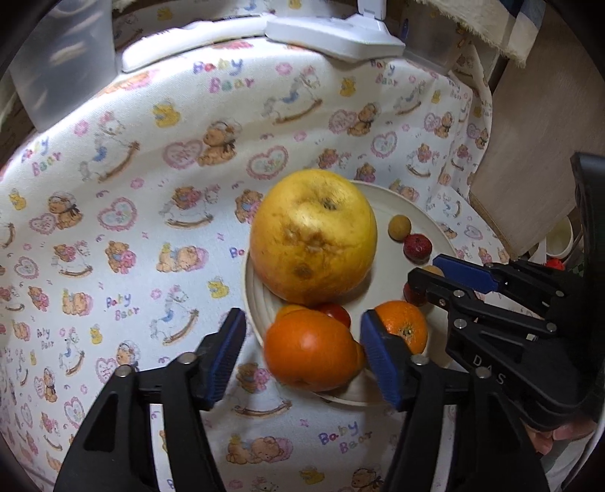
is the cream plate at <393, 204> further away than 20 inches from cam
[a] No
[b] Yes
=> [a]
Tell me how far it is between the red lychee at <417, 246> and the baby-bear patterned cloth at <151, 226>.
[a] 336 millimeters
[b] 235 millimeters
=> [b]
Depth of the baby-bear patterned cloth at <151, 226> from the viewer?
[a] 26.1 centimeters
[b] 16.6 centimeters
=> [b]
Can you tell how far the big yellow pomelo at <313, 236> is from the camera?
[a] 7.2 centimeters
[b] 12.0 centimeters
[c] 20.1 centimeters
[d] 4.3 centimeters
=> [b]
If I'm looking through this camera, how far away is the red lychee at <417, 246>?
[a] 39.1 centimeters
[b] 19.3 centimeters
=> [b]
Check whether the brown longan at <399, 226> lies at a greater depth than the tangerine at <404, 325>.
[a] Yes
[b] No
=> [a]
